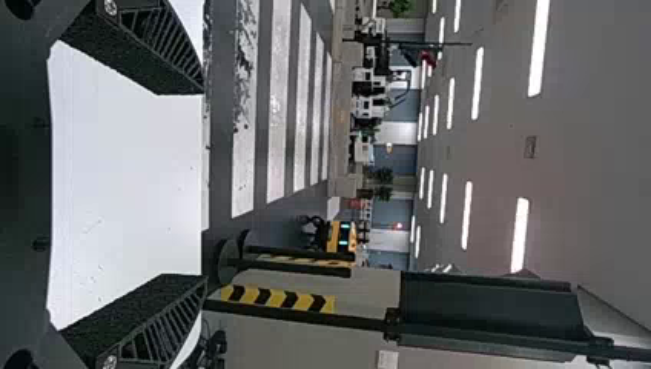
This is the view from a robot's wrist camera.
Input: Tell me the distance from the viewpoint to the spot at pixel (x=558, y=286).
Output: 1.39 meters
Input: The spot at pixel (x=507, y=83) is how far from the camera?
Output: 4.58 meters
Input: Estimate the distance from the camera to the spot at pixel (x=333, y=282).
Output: 2.53 meters
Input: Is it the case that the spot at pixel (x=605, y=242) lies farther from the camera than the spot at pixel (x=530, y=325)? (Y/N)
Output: Y
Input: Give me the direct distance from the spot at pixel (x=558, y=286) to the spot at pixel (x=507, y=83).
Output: 3.96 meters
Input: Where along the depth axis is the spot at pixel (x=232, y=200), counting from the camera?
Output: 2.42 meters
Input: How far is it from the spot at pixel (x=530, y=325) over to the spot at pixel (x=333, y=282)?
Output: 1.43 meters
